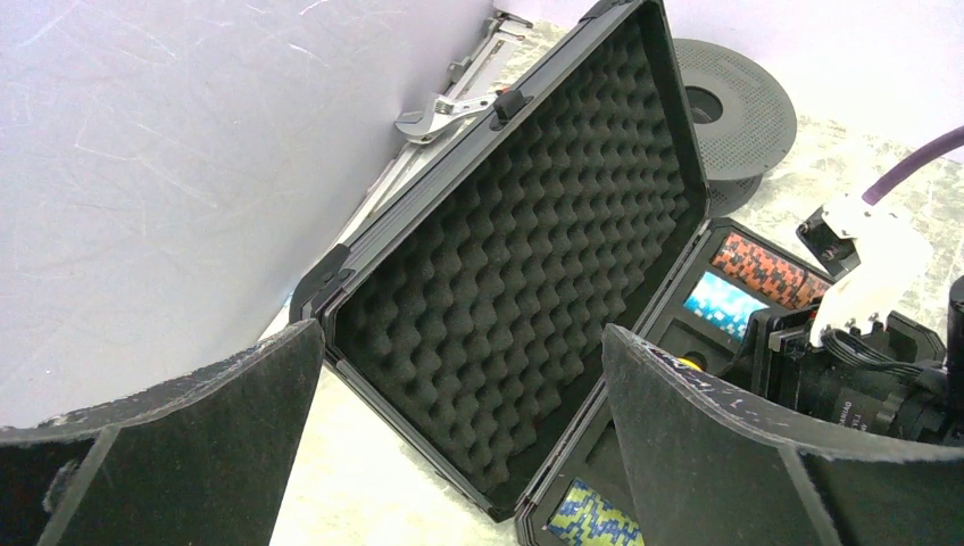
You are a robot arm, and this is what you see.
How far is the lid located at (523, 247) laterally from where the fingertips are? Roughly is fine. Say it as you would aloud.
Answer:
right by thirty-three millimetres
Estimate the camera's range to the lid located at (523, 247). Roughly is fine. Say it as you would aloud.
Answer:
three hundred twenty-nine millimetres
